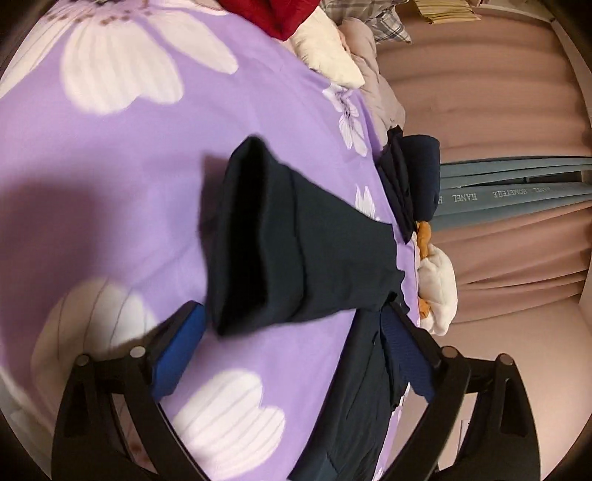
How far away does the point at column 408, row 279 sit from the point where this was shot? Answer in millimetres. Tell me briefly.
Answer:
Looks like 787 millimeters.
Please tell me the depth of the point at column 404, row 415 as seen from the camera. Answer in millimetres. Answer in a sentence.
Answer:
It's about 1000 millimeters away.
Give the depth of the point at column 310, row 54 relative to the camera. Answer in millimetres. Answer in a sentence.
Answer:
I'd say 259 millimeters.
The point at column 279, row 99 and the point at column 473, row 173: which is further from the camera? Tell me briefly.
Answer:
Probably the point at column 473, row 173.
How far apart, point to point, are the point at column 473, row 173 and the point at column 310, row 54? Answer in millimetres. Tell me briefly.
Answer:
About 1335 millimeters apart.
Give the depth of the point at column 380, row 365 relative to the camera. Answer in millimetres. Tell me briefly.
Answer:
377 millimeters or so.
